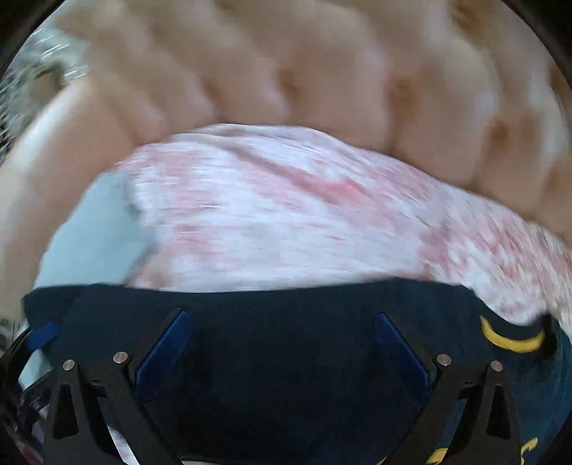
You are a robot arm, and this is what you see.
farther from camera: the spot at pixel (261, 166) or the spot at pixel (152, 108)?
spot at pixel (152, 108)
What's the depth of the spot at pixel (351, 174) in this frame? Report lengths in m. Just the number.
0.198
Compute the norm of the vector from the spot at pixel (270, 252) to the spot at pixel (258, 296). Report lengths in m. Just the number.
0.037
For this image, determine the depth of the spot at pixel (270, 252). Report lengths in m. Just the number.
0.165
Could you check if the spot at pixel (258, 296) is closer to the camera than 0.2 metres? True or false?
true
